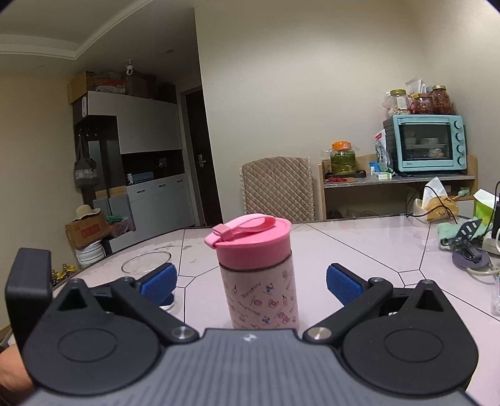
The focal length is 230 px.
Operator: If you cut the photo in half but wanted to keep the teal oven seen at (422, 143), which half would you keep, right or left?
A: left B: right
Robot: B
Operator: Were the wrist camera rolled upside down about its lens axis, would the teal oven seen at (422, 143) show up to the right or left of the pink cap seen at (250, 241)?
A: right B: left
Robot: B
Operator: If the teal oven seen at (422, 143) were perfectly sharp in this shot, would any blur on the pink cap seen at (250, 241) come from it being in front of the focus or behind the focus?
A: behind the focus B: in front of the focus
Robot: B
